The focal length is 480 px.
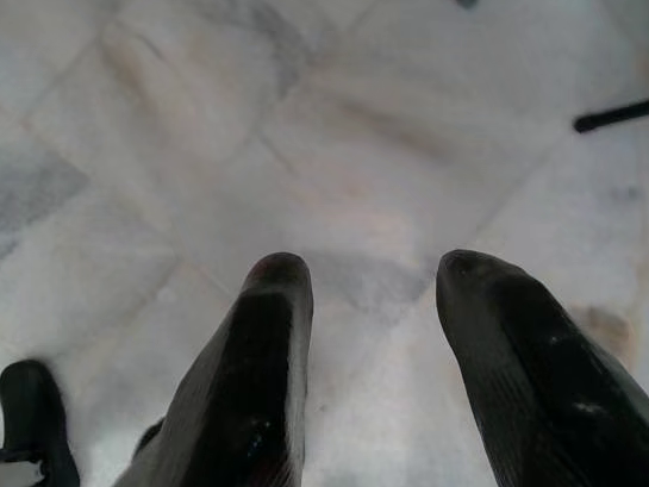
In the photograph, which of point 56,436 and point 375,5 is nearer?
point 56,436

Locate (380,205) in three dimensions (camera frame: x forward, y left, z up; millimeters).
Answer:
(649, -76, 51)

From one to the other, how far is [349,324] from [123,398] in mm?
314

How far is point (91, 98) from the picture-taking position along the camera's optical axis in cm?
67.5

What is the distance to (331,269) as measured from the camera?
644 mm

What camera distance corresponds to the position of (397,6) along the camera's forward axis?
0.672 meters

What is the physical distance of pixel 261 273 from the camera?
0.086 m

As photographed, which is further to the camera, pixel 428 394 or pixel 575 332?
pixel 428 394

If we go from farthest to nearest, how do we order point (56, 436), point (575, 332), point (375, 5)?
point (375, 5)
point (56, 436)
point (575, 332)

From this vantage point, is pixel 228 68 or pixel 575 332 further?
pixel 228 68

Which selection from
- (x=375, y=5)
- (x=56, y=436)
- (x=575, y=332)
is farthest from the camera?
(x=375, y=5)

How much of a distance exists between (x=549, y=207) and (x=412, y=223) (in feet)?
0.615

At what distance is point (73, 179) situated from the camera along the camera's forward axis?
0.664 meters

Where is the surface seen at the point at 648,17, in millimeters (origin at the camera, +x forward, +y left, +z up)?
(754, -515, 360)

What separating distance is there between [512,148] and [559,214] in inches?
4.32

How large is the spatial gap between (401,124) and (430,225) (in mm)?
144

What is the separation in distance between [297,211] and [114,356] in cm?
31.0

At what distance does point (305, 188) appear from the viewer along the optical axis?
2.140 ft

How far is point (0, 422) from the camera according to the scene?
63.7 centimetres

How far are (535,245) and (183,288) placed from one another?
0.475 meters

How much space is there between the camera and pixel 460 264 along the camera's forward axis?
0.317 feet

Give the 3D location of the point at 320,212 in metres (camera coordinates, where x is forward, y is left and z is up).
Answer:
(0.649, 0.004, 0.041)

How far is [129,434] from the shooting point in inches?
24.78
